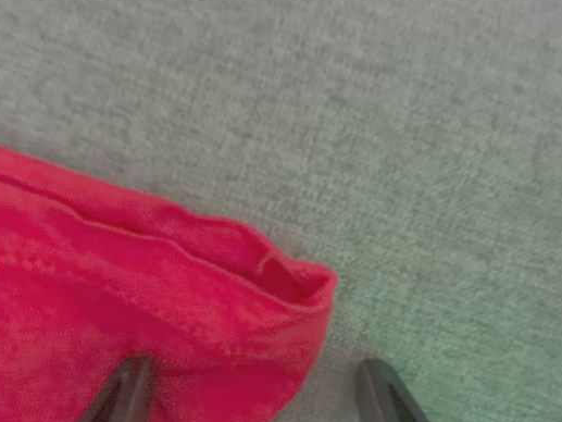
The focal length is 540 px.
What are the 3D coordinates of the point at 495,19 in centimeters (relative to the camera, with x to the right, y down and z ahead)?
(4.8, -4.3, 13.1)

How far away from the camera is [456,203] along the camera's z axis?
0.407 feet

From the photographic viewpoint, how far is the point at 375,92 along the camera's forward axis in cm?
12.6

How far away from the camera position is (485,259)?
123mm

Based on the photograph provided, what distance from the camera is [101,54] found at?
0.12 meters

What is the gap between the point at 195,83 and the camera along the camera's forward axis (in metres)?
0.12

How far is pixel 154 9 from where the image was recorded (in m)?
0.12

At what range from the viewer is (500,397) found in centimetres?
11.9

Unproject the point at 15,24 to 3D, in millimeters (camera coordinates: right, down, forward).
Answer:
(-57, -40, 118)

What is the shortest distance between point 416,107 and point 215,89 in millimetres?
45

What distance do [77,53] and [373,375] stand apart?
91 mm

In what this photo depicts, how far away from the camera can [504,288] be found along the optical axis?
12.2cm

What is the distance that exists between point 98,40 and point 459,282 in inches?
3.74

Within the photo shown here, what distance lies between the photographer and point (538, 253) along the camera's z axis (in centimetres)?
12.5

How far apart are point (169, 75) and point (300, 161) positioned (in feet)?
0.11

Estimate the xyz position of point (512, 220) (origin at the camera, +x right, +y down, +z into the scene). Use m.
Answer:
(0.052, 0.002, 0.125)
